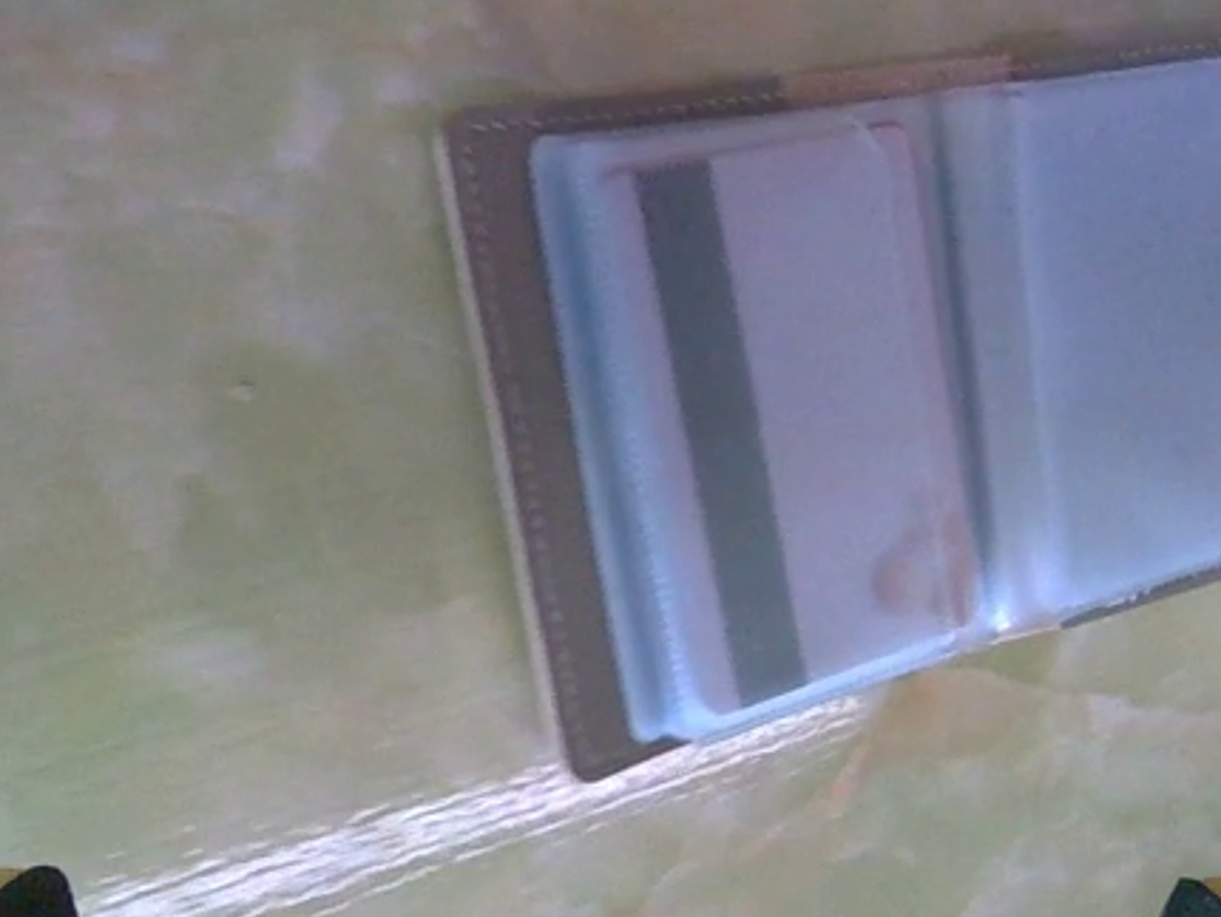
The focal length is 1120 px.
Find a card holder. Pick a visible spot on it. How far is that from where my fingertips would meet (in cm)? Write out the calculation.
Where the fingertips would meet: pixel (617, 862), depth ~ 9.5 cm
Card holder: pixel (506, 376), depth ~ 16.9 cm
Forward = object depth - fingertip depth = 16.9 - 9.5 = 7.4 cm
Right of the fingertips ~ -1.6 cm
Down from the fingertips ~ -5.0 cm
Total distance = sqrt(forward**2 + right**2 + down**2) = sqrt(7.4**2 + (-1.6)**2 + (-5.0)**2) = 9.1 cm
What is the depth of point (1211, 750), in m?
0.232
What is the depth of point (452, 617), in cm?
17.6
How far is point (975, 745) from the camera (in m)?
0.212
